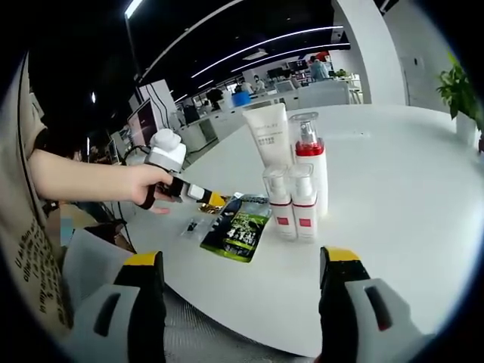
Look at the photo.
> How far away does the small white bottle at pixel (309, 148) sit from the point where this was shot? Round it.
18 cm
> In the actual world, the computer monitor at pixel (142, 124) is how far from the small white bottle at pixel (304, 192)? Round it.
77 cm
